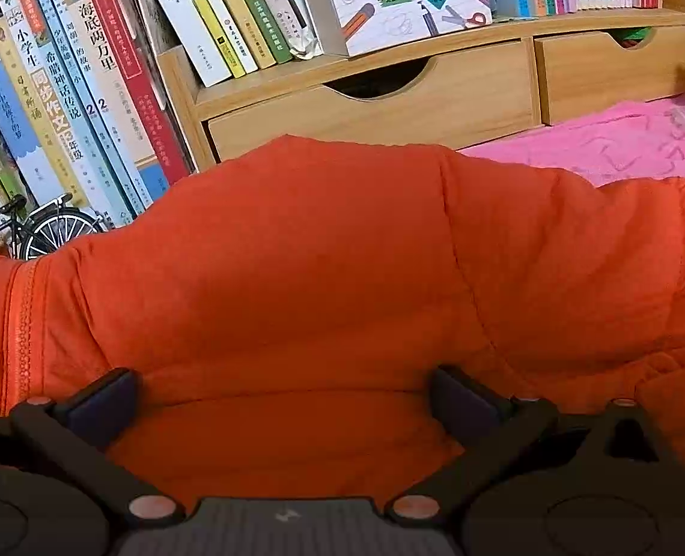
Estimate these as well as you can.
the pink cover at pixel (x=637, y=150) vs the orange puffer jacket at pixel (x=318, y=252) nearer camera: The orange puffer jacket.
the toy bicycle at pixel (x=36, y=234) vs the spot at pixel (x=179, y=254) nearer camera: The spot at pixel (x=179, y=254).
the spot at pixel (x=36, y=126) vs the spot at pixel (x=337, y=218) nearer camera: The spot at pixel (x=337, y=218).
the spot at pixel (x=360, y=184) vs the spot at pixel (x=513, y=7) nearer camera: The spot at pixel (x=360, y=184).
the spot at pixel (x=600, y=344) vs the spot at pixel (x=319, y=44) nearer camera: The spot at pixel (x=600, y=344).
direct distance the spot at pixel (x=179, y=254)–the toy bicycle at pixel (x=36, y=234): 8in.
